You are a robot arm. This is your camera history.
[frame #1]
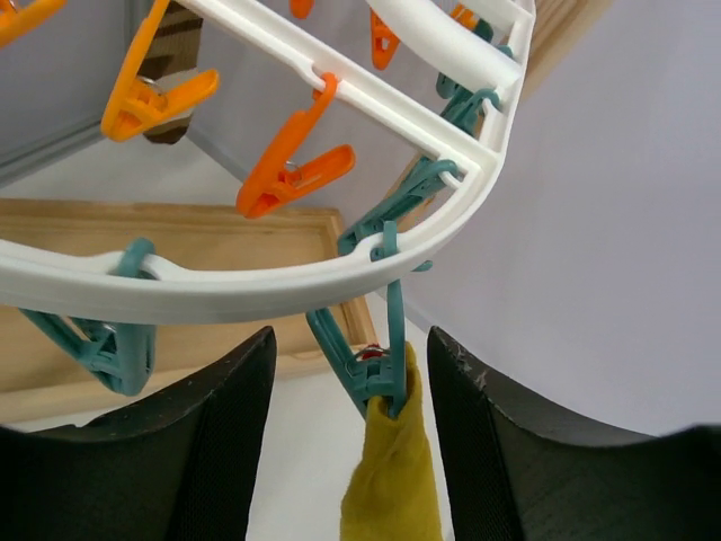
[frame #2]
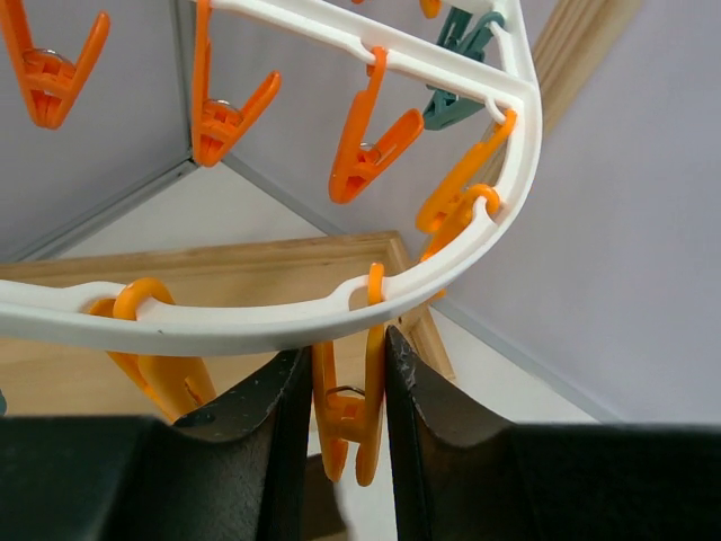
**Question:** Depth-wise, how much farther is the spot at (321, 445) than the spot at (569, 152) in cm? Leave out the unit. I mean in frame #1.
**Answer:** 8.1

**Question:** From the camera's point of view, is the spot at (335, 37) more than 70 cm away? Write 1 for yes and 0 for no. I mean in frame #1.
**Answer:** 0

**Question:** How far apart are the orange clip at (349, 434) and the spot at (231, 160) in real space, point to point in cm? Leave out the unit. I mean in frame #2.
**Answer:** 66.0

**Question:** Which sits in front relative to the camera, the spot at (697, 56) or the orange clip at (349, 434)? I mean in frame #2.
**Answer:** orange clip at (349, 434)

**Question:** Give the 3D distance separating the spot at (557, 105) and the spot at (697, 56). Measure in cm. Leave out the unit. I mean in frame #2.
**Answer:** 13.6

